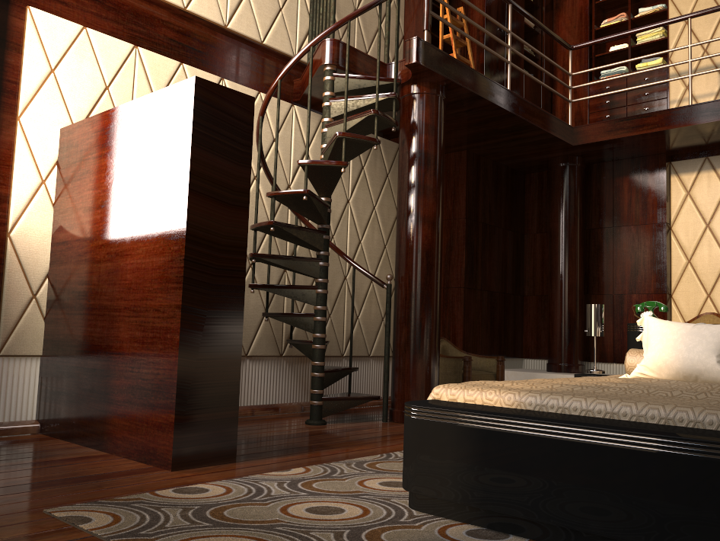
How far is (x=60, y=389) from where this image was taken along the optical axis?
3245mm

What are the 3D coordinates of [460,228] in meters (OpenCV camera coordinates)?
(0.88, -0.36, 5.92)

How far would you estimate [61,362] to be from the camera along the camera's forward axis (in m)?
3.27

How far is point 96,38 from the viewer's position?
12.1 feet

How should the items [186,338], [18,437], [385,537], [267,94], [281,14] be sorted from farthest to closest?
[281,14], [267,94], [18,437], [186,338], [385,537]

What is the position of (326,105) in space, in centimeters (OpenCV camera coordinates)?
(-21, -103, 421)

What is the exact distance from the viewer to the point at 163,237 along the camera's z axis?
2.76 metres

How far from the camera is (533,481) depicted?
1.80 metres

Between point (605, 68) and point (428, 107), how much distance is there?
324cm

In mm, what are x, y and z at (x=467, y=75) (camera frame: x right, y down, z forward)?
(724, -1312, 4532)

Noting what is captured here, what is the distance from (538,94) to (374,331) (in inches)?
119

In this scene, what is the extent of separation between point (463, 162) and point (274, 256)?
2574mm

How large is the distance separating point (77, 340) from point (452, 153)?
3.85 meters

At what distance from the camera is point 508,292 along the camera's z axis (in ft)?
21.0

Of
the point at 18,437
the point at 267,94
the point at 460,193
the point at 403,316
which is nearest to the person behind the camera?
the point at 18,437

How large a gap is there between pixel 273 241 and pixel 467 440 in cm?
287

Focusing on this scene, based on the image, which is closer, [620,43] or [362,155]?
[362,155]

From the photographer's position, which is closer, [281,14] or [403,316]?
[403,316]

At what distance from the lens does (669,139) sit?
545cm

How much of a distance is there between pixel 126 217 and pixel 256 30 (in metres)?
2.11

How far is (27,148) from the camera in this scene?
340 cm

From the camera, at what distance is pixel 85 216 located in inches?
128

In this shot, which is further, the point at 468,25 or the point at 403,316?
the point at 468,25
